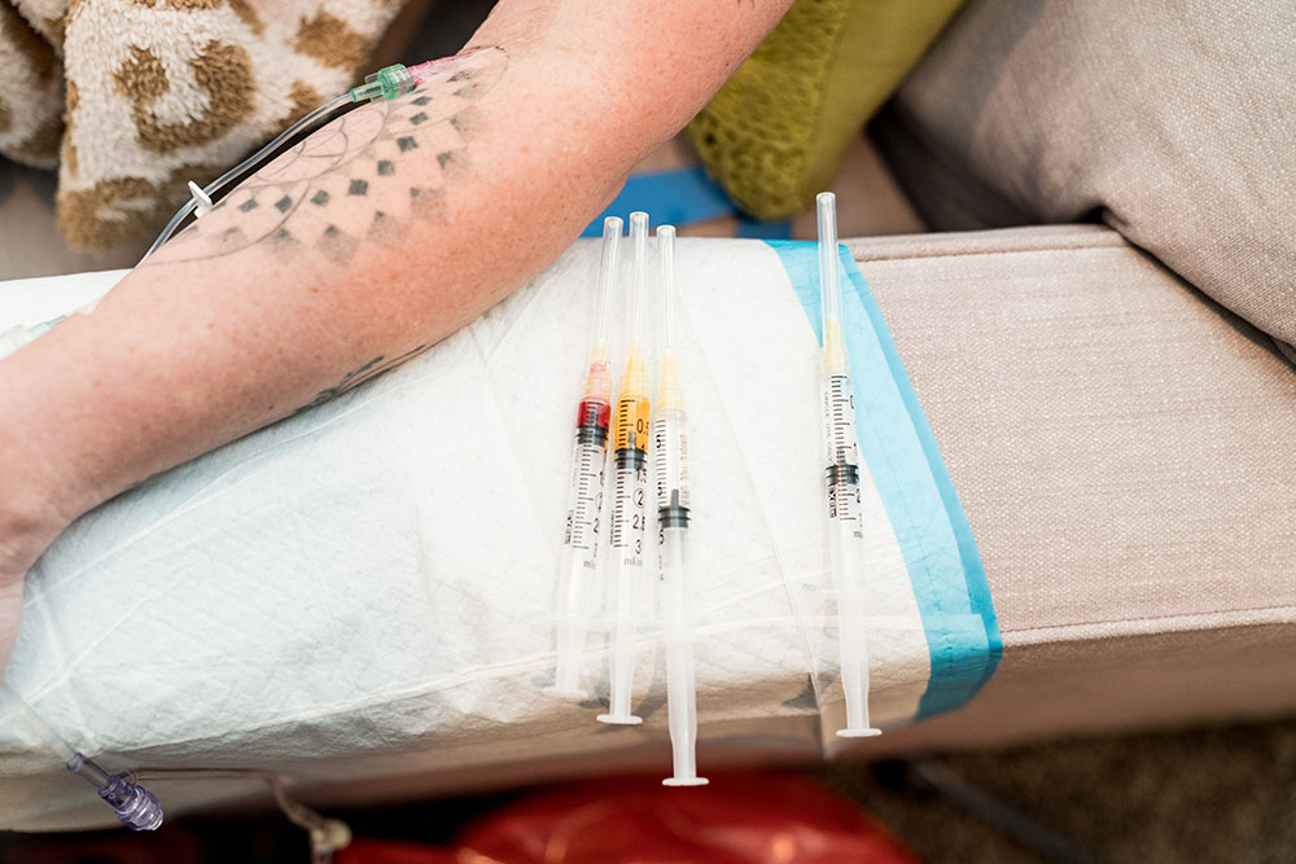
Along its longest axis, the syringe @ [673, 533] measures 16 centimeters.
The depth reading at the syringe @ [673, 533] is 29 centimeters.
